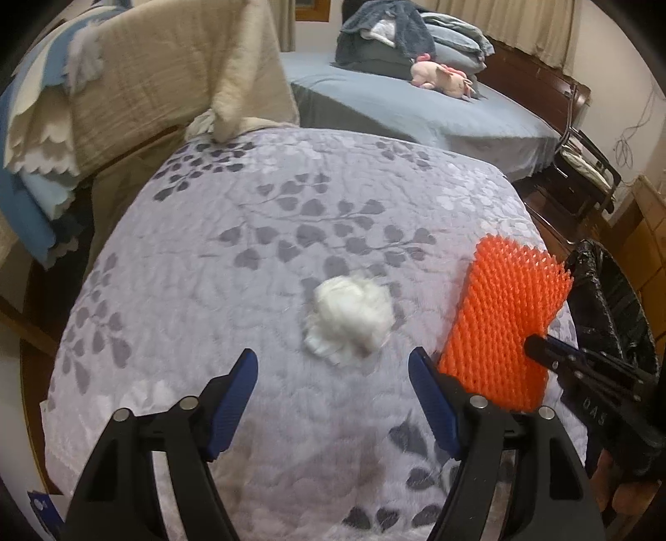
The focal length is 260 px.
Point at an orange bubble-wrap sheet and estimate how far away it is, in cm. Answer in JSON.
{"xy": [519, 288], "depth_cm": 17.4}
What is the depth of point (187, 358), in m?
0.164
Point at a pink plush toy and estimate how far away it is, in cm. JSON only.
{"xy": [431, 75], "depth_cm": 80.0}
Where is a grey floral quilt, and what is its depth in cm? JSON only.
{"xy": [211, 267], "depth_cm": 20.8}
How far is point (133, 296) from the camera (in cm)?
18.4
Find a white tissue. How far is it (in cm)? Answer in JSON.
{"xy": [350, 322], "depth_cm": 15.3}
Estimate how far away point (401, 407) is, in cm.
15.9
